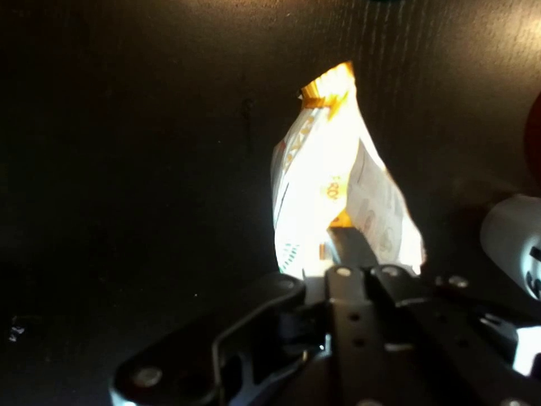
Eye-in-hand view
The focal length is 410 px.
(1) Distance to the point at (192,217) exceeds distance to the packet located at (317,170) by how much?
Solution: I'd say 17 centimetres.
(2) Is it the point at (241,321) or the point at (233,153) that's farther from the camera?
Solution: The point at (233,153), by depth.
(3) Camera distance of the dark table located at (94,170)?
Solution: The dark table located at (94,170) sits about 33 centimetres away.
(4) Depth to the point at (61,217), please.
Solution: Maybe 34 centimetres.
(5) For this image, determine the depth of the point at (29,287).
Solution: About 36 centimetres.
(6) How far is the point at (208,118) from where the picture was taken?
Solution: 32 centimetres or so.
